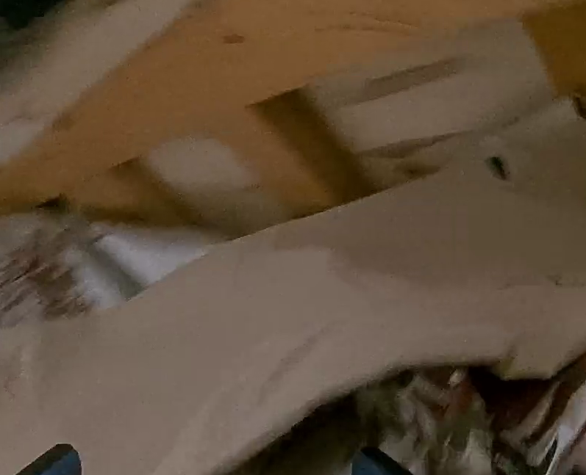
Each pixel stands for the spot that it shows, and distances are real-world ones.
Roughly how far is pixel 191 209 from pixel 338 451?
25.5 cm

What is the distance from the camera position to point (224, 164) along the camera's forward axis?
0.324 m

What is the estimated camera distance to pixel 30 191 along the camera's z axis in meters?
0.504

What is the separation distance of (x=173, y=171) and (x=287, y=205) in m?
0.095

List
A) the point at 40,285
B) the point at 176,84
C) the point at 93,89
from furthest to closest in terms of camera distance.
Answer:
the point at 40,285, the point at 93,89, the point at 176,84

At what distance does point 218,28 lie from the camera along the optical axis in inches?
9.09

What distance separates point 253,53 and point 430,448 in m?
0.178

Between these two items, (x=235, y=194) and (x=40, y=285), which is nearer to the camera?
(x=235, y=194)

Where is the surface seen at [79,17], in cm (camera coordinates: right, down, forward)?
(-11.5, -12.9, 27.7)

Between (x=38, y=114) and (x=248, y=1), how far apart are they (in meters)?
0.232

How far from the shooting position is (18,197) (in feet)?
1.761

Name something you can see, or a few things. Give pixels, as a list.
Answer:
- sleeve [356,302]

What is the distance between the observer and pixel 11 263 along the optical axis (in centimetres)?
45.2

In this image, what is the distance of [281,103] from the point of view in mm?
274

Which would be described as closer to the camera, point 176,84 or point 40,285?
point 176,84

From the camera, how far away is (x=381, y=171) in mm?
280

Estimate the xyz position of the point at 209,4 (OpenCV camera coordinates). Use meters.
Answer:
(-0.033, -0.103, 0.224)

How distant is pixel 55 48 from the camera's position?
1.017ft
